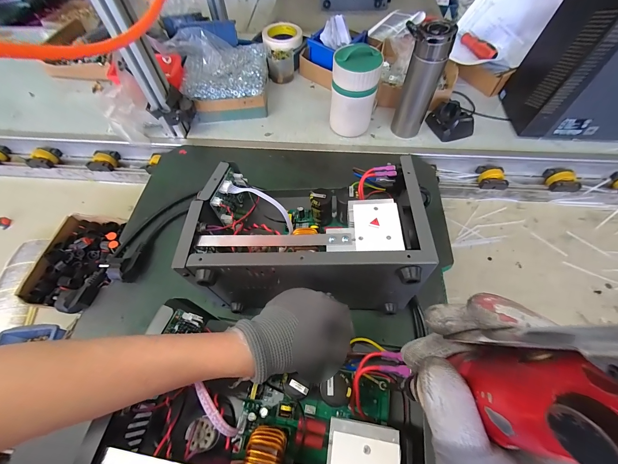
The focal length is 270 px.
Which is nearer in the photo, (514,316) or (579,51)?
(514,316)

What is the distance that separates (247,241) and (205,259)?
4.9 centimetres

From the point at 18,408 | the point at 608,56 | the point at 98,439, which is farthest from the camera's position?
the point at 608,56

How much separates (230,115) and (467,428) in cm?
70.2

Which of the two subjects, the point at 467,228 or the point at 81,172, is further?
the point at 81,172

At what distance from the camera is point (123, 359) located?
193 millimetres

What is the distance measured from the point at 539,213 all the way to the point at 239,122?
28.63 inches

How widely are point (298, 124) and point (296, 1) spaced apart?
0.77 meters

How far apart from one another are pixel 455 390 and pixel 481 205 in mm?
592

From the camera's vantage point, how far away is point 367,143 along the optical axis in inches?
23.99

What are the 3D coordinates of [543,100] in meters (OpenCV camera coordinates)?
(0.479, -0.268, 0.542)

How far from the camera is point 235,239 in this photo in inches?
12.05

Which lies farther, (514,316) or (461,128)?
(461,128)

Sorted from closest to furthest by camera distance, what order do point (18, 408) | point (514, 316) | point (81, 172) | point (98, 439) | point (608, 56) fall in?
point (514, 316)
point (18, 408)
point (98, 439)
point (608, 56)
point (81, 172)

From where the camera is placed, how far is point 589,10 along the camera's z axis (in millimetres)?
478

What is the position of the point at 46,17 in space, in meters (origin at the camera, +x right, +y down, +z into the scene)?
(-1.053, -0.860, 1.064)

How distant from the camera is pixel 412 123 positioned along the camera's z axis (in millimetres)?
598

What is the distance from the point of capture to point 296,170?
0.56 meters

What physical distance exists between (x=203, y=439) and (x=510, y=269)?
0.59 m

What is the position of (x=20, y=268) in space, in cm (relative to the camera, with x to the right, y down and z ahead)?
(-57.5, 7.2, 52.9)

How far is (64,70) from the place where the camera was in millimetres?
770

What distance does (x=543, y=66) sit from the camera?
57.1cm

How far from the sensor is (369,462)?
0.663 ft
